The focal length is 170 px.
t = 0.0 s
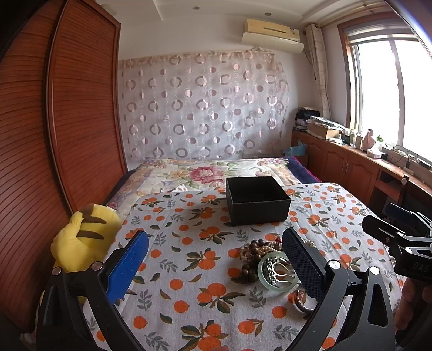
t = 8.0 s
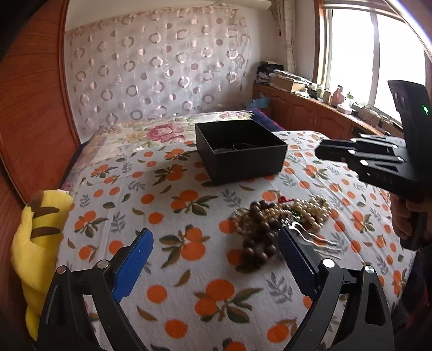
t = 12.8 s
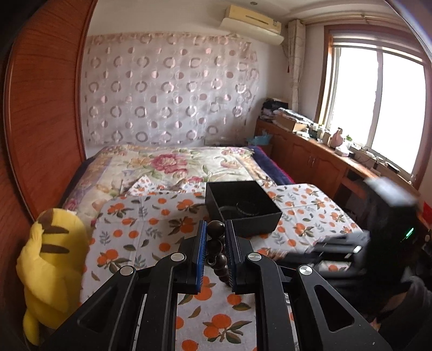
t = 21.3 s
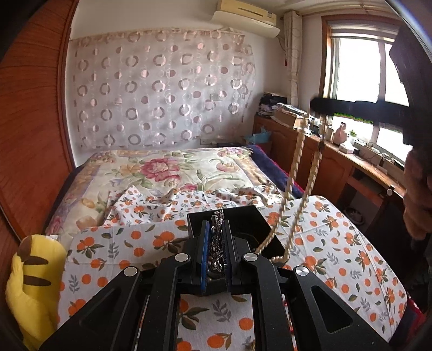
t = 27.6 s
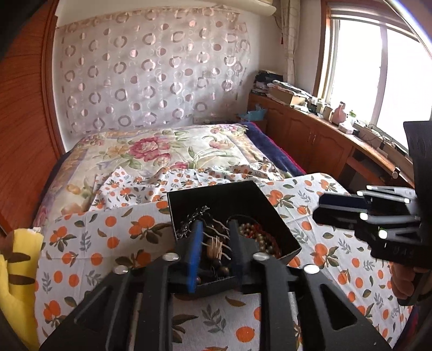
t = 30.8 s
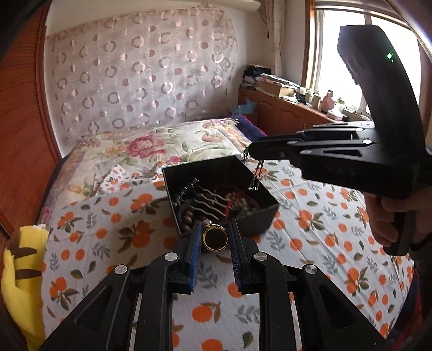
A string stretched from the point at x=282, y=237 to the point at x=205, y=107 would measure 2.1 m.
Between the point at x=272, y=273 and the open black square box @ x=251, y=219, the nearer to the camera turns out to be the point at x=272, y=273.
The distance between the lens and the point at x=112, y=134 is 1.1 m.
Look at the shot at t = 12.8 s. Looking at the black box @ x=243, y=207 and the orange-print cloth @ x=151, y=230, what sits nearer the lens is the orange-print cloth.
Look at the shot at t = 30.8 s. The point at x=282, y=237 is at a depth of 0.2 m.
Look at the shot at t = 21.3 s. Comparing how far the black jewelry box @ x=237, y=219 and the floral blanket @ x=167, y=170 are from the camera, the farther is the floral blanket.
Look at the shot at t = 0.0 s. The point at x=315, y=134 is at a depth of 1.7 m.
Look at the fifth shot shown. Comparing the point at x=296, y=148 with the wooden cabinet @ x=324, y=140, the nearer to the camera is the wooden cabinet @ x=324, y=140.
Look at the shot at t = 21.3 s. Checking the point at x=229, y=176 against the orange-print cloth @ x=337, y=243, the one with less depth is the orange-print cloth @ x=337, y=243.
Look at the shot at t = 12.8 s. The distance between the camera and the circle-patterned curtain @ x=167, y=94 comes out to 1.8 m.
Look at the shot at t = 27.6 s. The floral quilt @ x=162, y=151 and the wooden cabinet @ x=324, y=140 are 1.3 m apart.
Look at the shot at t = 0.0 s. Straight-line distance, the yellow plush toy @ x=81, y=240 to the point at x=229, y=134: 2.1 m.
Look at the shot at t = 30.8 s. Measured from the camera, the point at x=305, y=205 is 0.3 m away.
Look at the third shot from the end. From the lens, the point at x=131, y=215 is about 0.6 m away.
